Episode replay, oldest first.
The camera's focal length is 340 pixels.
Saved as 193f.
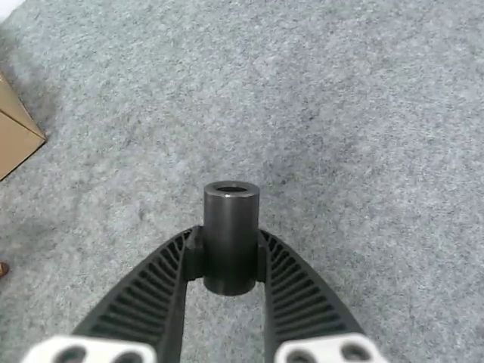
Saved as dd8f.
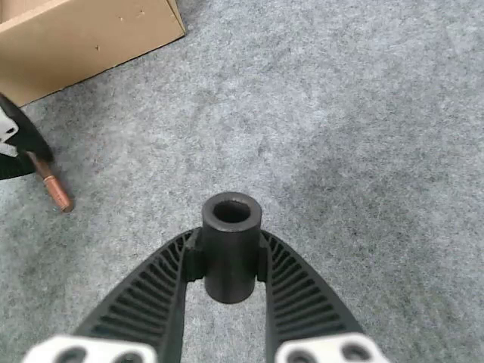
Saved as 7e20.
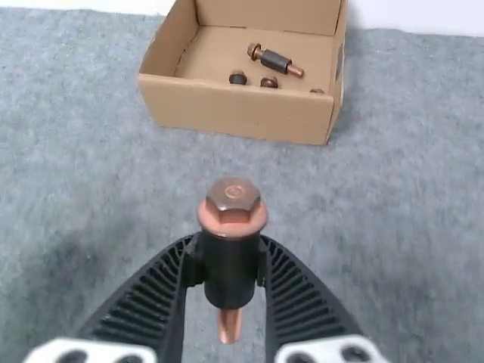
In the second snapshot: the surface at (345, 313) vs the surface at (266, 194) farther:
surface at (266, 194)
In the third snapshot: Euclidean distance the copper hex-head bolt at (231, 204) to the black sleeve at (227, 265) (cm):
2.2
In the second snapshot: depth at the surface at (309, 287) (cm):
9.7
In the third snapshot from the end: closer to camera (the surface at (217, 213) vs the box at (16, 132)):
surface at (217, 213)
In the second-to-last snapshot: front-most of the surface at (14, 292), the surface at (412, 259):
surface at (412, 259)
